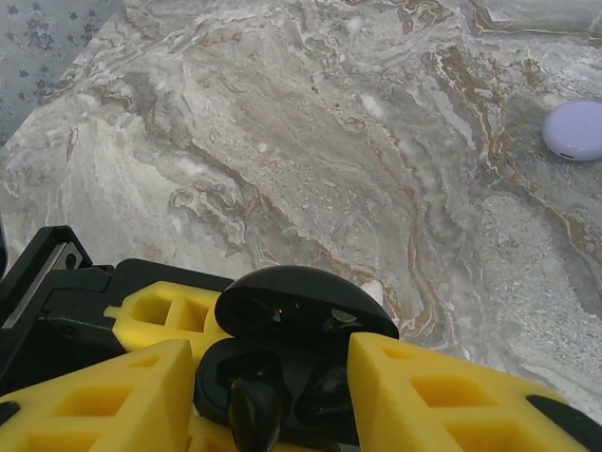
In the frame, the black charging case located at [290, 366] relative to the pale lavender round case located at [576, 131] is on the left.
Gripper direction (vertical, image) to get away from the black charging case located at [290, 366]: up.
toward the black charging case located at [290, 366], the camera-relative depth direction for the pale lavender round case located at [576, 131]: closer
